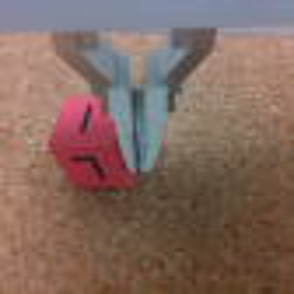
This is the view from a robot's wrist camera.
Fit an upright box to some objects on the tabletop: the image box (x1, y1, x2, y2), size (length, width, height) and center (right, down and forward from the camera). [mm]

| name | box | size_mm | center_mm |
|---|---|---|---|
| red block | [49, 94, 136, 189] | [35, 32, 45] | [-24, 1, 189] |

